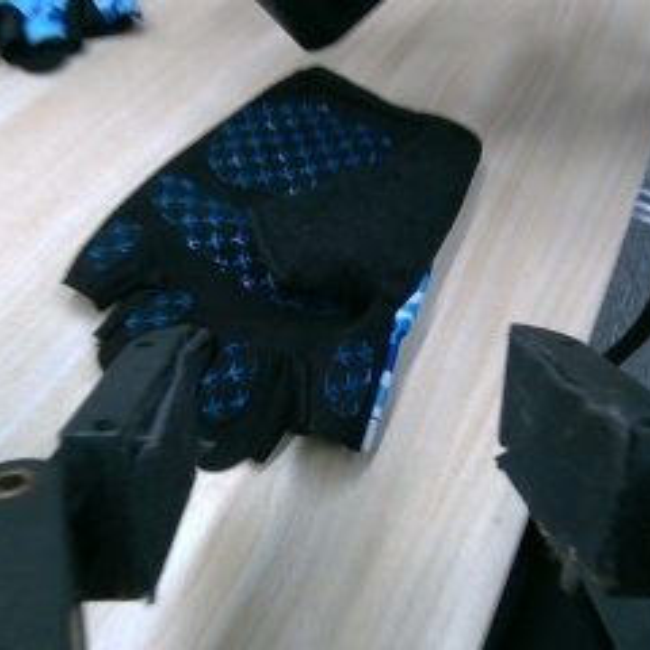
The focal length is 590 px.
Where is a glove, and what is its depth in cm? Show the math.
Pixel: (269, 245)
Edges: (116, 210), (393, 319)
Apparent span = √((393 − 116)² + (319 − 210)²) = 298 px
Physical span ≈ 7.9 cm
Depth = focal length × physical span / apparent span = 590 × 7.9 / 298 = 15.6 cm
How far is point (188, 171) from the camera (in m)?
0.166
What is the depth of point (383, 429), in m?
0.141
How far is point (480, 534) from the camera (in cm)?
13.0
